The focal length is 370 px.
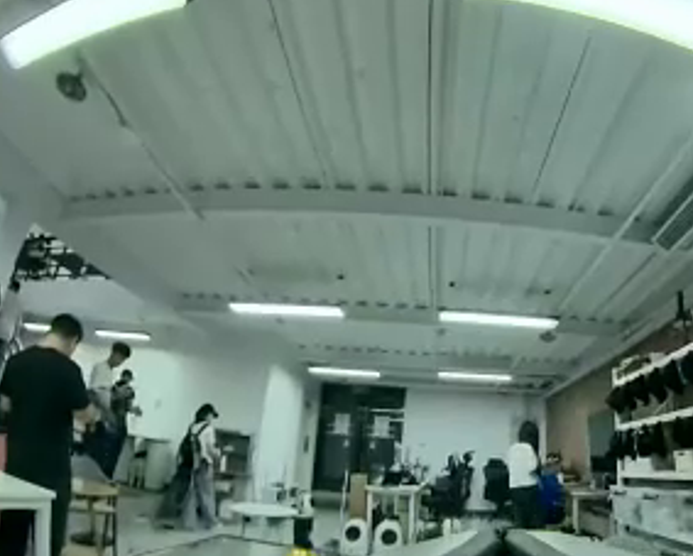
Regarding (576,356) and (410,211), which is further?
(576,356)

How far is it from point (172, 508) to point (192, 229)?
366.8 centimetres

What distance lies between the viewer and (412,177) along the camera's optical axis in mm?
2657

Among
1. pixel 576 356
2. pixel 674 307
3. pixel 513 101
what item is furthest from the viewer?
pixel 576 356

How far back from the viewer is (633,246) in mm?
2267

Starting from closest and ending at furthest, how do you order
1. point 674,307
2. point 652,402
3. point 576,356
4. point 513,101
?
1. point 513,101
2. point 652,402
3. point 674,307
4. point 576,356

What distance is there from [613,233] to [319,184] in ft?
7.37

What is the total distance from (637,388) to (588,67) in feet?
8.01

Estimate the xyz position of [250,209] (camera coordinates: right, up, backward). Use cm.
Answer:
(-72.9, 52.0, -301.6)

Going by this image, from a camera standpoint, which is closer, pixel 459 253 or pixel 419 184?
pixel 419 184

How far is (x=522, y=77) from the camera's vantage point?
174.4 centimetres

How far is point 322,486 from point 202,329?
2.89 m

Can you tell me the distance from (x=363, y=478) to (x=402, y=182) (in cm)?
329.9

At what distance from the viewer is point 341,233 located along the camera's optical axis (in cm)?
347.1

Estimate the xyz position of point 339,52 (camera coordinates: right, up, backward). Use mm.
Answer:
(-104, 1180, -1945)

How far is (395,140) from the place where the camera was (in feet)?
7.87

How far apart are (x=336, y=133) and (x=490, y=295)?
250.8 centimetres

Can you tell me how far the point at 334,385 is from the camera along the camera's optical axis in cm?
567.8

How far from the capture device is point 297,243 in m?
3.76

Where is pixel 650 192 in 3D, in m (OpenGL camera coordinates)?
(1.827, 0.650, -1.823)

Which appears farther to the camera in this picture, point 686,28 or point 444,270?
point 444,270

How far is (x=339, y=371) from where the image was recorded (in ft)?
18.04

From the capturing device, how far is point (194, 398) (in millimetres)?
5367
